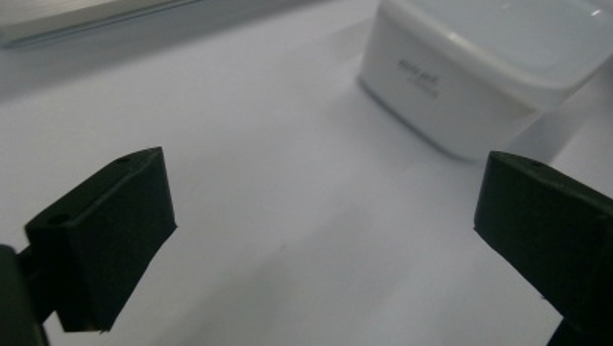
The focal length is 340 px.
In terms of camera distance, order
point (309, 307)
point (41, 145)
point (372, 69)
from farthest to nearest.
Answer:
point (372, 69) → point (41, 145) → point (309, 307)

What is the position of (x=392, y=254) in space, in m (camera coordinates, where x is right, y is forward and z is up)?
(0.040, 0.160, -0.039)

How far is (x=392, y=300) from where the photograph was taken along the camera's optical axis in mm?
148

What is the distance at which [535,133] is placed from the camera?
9.15 inches

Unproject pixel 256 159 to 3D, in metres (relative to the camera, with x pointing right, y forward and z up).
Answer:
(-0.027, 0.181, 0.007)

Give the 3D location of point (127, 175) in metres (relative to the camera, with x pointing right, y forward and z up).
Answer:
(-0.042, 0.078, -0.001)

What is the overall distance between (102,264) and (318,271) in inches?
3.85

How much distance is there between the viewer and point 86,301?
65mm

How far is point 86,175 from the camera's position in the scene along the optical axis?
0.524 ft

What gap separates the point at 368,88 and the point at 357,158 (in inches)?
2.43

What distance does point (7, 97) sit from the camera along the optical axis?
0.18 meters

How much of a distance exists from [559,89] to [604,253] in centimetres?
11.6

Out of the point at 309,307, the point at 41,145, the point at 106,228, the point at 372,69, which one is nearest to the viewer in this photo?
the point at 106,228

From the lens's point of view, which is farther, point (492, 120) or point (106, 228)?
point (492, 120)

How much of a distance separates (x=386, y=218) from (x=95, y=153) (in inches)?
5.89

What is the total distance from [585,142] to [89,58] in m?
0.33

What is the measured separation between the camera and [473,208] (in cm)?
18.5

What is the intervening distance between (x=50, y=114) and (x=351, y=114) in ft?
0.56

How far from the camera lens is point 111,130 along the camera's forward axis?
177mm

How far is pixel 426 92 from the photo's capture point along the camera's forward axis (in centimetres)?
19.4

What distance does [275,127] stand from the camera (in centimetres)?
19.7

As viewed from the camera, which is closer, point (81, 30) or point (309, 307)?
point (309, 307)

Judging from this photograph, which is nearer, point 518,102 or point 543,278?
point 543,278
